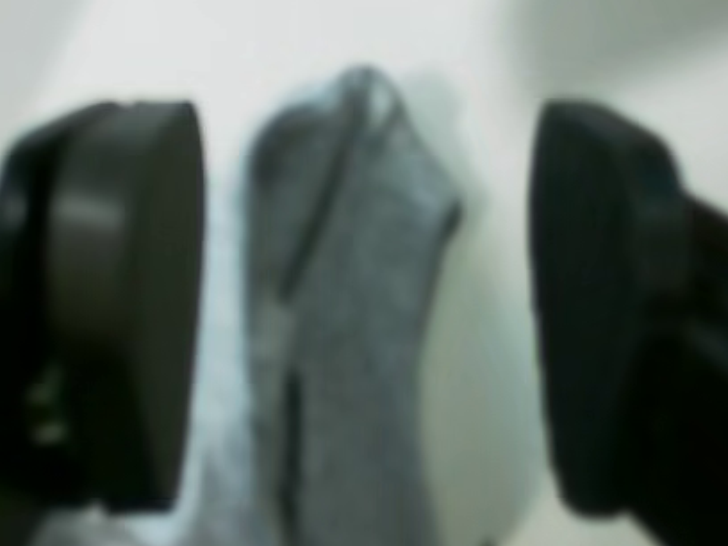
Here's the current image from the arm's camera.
Along the viewing direction, how far away is the point at <384, 489> in cm? Leave out the unit.
20.4
quick q: the point at <282, 537> under 50cm from the cam? Yes or no?
yes
i need the depth for the point at <82, 354>
Answer in cm. Leave out the unit.
8.3
does the point at <520, 181> exceed 9cm in distance from the camera
Yes or no?
yes
